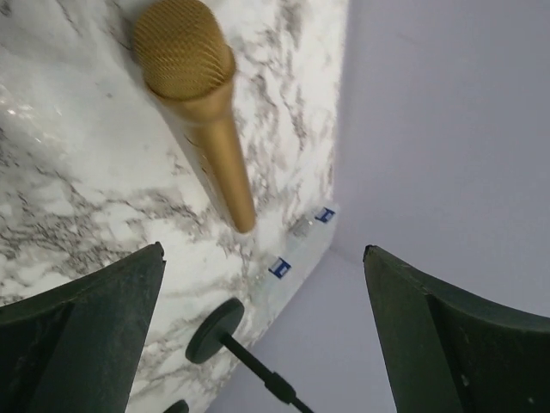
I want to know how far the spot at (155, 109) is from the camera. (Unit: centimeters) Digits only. 20.6
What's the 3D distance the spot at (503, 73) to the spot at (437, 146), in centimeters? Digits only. 11.7
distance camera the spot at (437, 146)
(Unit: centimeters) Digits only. 39.2
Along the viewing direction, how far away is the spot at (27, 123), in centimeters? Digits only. 15.2
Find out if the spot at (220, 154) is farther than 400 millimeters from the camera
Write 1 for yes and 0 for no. 0
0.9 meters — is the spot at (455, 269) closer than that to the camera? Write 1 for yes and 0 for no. 1
